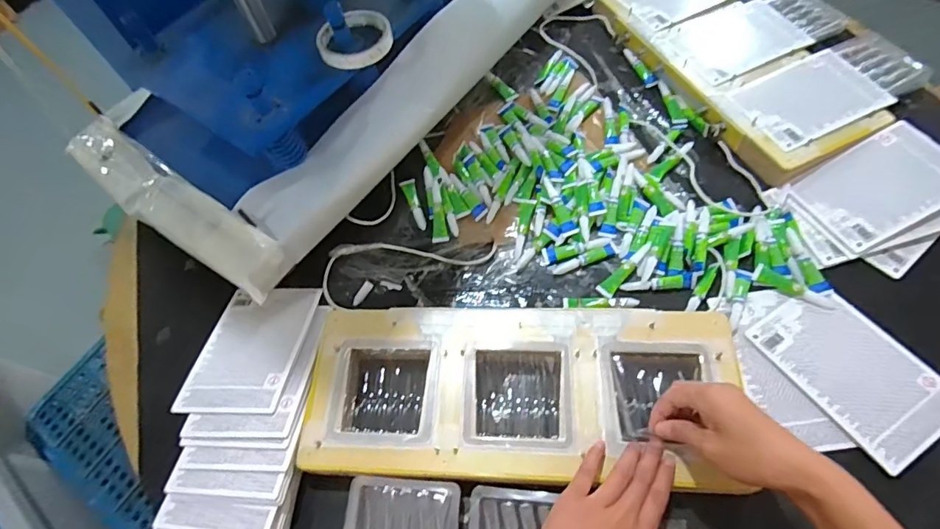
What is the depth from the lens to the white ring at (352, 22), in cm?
60.8
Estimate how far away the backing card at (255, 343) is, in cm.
55.6
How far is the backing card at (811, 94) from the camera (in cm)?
62.8
